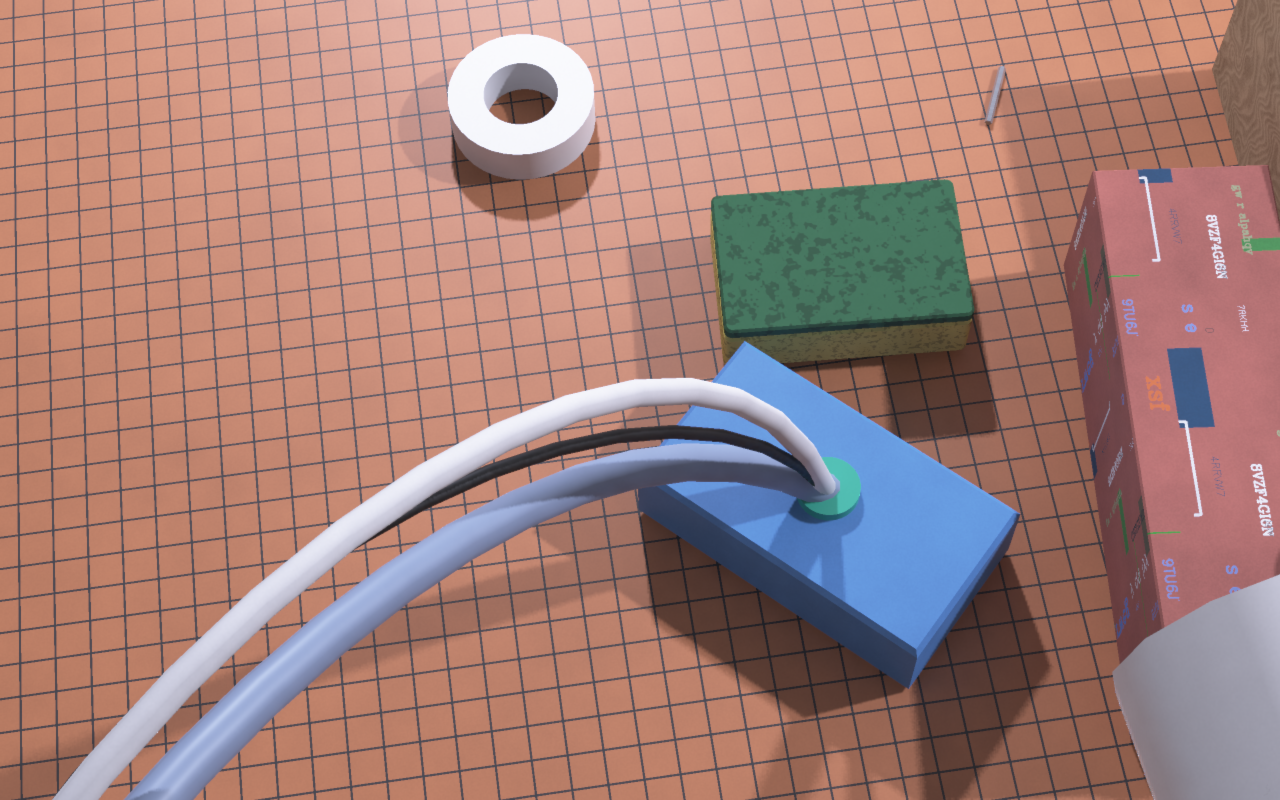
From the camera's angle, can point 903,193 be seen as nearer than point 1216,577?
No

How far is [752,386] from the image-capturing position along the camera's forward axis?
0.816 m

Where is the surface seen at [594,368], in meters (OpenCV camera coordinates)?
(-0.019, -0.013, 0.863)

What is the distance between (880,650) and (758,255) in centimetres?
17.0

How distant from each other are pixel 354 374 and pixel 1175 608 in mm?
339

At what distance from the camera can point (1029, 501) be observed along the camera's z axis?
83.2cm

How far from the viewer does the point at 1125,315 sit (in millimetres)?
787

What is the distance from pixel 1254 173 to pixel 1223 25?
0.478ft

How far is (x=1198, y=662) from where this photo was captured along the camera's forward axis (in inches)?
16.84

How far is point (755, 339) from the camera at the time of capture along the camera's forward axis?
33.12 inches

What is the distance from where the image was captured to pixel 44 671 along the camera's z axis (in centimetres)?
80.7

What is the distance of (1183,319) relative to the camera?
78.6cm

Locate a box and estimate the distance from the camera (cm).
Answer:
[1180,384], 77.4 cm

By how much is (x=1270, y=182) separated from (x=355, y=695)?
1.313 ft

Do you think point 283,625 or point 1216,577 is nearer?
point 1216,577

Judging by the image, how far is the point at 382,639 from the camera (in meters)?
0.810

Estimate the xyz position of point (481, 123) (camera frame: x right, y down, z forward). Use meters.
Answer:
(-0.067, -0.117, 0.896)

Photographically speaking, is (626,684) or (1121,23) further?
(1121,23)
